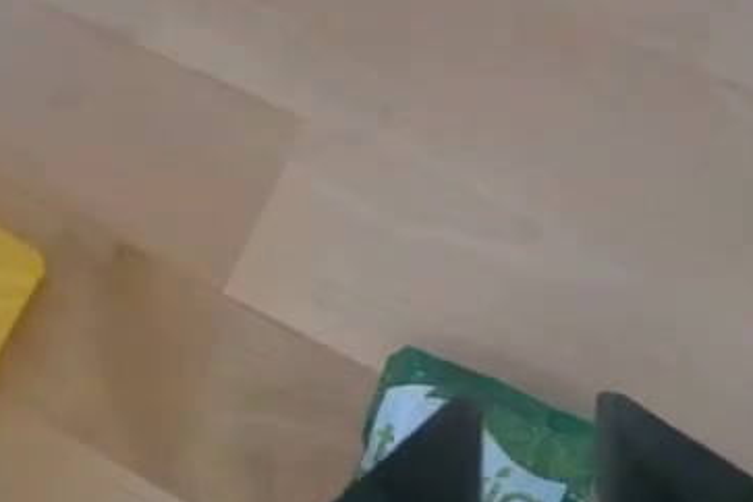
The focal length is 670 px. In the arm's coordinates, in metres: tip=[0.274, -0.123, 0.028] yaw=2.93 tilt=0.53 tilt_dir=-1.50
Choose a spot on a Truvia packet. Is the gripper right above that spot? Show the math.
Truvia packet: at (534, 436)
Spot straight below the gripper: (552, 428)
Error right in the image ≈ -0.004 m
Error up in the image ≈ -0.002 m
Image right, in the arm's axes = (cos(yaw), sin(yaw)) = (cos(2.93), sin(2.93)) = (-0.978, 0.210)
Image up, in the arm's axes = (-sin(yaw), cos(yaw)) = (-0.210, -0.978)
Move = error right · image right + error up · image up = -0.004 · (-0.978, 0.210) + (-0.002) · (-0.210, -0.978) = (0.004, 0.001) m
Target = tip + move = (0.274, -0.123) + (0.004, 0.001) = (0.278, -0.122) m
Distance to move = √(0.004² + 0.001²) = 0.004 m
Lined up (within 0.02 m)? 0.004 < 0.02, so yes
